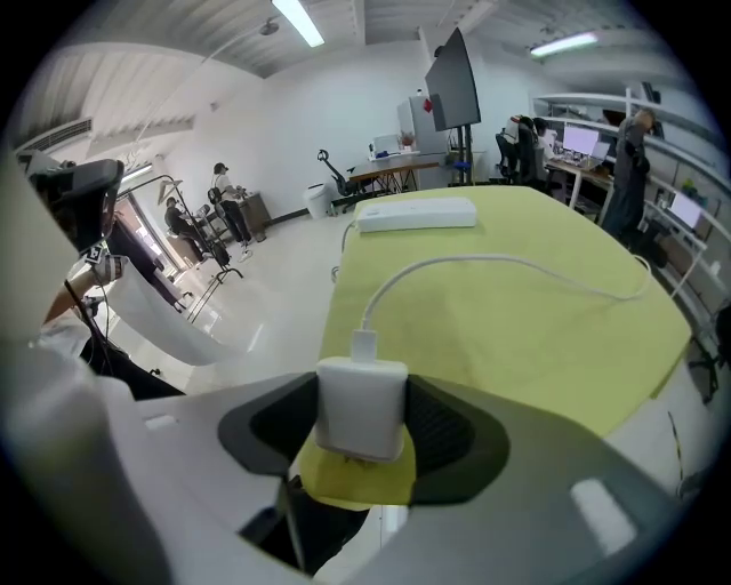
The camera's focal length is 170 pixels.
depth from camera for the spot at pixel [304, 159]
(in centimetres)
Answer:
Around 249.5 cm.
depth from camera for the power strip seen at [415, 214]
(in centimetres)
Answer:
Around 26.0 cm.
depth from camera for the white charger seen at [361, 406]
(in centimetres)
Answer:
Around 7.9 cm.
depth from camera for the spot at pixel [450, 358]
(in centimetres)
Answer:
Around 12.6 cm.
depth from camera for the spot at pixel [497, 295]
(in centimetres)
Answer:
Around 15.5 cm.
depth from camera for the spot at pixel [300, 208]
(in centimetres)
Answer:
Around 314.2 cm.
